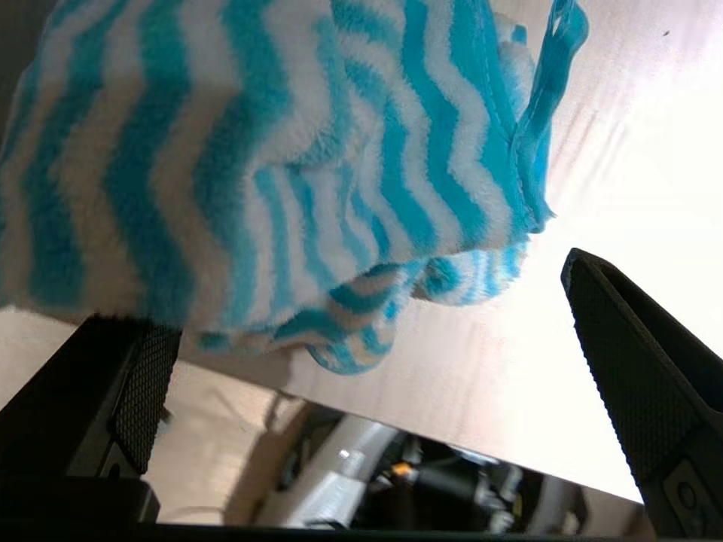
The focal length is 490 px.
Query: Report the point-to-point distance between the surface at (423, 141) and the surface at (567, 231).
A. 0.08 m
B. 0.16 m
C. 0.04 m
D. 0.02 m
Result: B.
Query: Report the point-to-point distance between the surface at (403, 102) and the surface at (461, 209).
A. 0.03 m
B. 0.02 m
Result: A.
Query: Report the point-to-point distance between the surface at (689, 37) and the surface at (675, 263).
A. 0.12 m
B. 0.08 m
Result: A.
